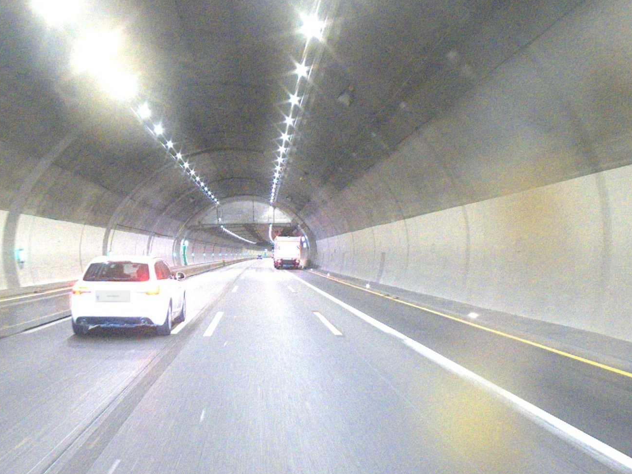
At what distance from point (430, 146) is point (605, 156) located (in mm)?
10576

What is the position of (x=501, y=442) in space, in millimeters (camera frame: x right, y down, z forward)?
(1548, 1637, 6606)

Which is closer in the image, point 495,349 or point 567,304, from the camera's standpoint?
point 495,349

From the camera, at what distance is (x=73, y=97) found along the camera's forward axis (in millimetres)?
26786

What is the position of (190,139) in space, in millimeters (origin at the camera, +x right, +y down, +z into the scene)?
(-7292, -5397, 45319)

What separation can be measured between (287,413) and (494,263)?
16098mm

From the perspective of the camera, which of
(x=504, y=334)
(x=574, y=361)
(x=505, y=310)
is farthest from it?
(x=505, y=310)

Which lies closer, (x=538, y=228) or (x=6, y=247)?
(x=538, y=228)

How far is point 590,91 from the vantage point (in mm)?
14465

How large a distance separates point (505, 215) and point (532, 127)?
14.2ft

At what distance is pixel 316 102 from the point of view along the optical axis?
3150 cm

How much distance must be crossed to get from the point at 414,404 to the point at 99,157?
3159 cm

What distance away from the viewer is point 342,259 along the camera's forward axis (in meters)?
62.8

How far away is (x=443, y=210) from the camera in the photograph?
28151 millimetres

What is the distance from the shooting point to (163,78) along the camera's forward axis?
29.9m

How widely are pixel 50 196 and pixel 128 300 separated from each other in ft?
78.1

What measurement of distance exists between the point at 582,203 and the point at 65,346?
10.7 meters

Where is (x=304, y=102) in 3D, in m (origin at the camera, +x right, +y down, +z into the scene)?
(-0.49, -5.09, 31.21)

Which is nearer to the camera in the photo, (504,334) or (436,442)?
(436,442)

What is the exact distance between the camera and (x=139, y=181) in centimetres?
4984

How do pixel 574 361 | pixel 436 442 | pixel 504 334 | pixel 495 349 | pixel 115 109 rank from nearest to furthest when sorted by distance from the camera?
pixel 436 442
pixel 574 361
pixel 495 349
pixel 504 334
pixel 115 109

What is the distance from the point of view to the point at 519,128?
18.3m

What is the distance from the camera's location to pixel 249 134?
45052 millimetres
